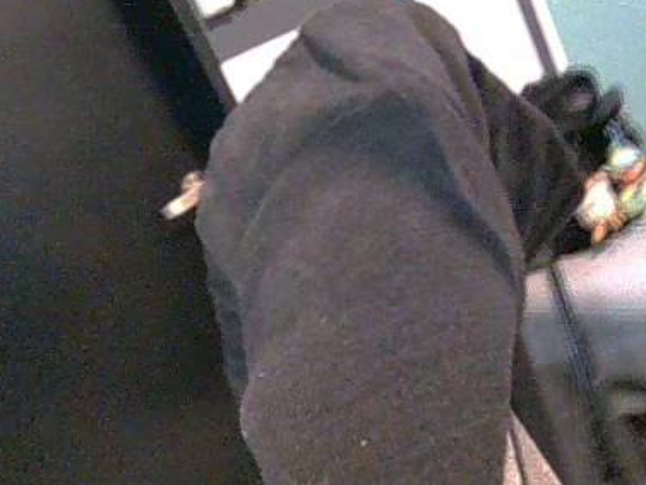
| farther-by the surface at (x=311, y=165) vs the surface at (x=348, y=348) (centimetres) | 3.2 |
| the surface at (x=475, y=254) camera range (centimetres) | 9.0 |
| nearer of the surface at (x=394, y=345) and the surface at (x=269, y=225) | surface at (x=394, y=345) |
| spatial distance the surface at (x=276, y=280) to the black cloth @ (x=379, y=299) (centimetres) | 1.9 |
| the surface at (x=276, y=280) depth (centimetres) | 9.6 |
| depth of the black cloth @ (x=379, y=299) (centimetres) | 8.3 |
